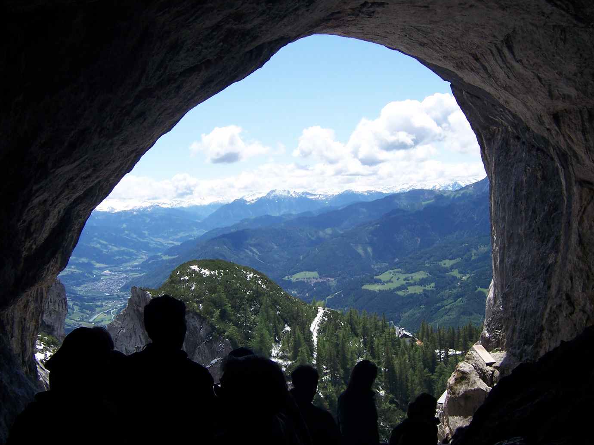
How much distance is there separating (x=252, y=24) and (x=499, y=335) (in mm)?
14559

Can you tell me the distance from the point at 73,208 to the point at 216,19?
17.6ft

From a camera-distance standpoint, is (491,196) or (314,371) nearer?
(314,371)

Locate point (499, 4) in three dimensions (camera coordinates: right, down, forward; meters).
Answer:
(3.65, -3.93, 6.06)

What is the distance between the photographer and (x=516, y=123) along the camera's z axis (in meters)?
10.9

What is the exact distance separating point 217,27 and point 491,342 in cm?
1551

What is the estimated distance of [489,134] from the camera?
48.6ft

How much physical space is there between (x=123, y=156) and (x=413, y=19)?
765cm

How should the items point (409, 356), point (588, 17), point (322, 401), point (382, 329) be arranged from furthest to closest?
point (382, 329)
point (409, 356)
point (322, 401)
point (588, 17)

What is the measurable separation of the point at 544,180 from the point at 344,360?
171 feet

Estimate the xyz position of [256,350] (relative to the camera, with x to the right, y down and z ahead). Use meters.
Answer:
(-7.54, 23.73, 62.84)

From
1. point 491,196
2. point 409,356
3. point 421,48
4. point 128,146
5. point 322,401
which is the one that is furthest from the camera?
point 409,356

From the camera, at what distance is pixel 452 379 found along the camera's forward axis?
14.8m

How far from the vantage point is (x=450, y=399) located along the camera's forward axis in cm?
1472

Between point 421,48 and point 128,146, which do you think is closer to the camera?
point 128,146

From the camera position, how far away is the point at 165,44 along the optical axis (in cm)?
570

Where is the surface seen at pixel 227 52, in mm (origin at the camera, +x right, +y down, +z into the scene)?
(-1486, -3640, 7223)

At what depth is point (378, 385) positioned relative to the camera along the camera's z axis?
5573 cm

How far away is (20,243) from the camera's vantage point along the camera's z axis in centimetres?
600

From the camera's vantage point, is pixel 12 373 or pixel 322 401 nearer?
pixel 12 373

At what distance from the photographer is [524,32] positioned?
20.9ft

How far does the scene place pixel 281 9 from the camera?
6568 mm

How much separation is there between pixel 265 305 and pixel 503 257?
228 ft
